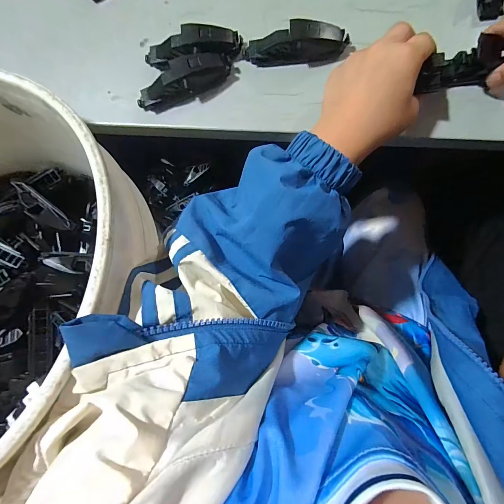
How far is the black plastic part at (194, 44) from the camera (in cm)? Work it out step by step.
Opposite edges: (145, 56), (243, 39)
Real size ≈ 8.1 cm
Size in pixels = √((243 - 145)² + (56 - 39)²) = 99 px
Focal length ≈ 300 px
Distance from the camera = focal length × real size / size in pixels = 300 × 8.1 / 99 = 24.5 cm
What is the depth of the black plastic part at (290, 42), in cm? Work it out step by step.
Opposite edges: (246, 47), (350, 41)
Real size ≈ 8.2 cm
Size in pixels = √((350 - 246)² + (47 - 41)²) = 104 px
Distance from the camera = focal length × real size / size in pixels = 300 × 8.2 / 104 = 23.7 cm
